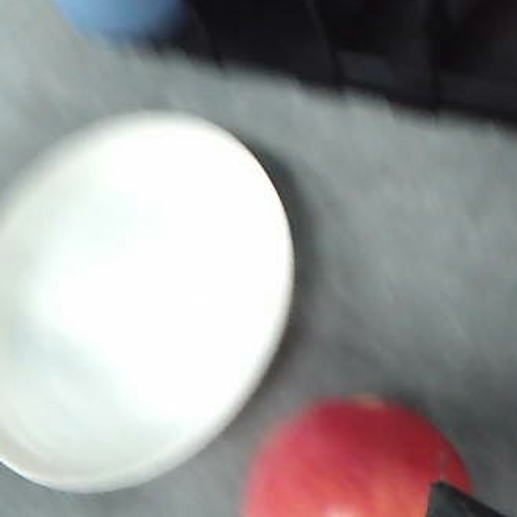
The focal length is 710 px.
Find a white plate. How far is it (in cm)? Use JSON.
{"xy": [126, 286], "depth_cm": 38.5}
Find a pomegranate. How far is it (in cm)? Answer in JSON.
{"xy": [337, 502], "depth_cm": 23.0}
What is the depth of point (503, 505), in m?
0.27
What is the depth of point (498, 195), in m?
0.30
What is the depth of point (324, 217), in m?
0.34
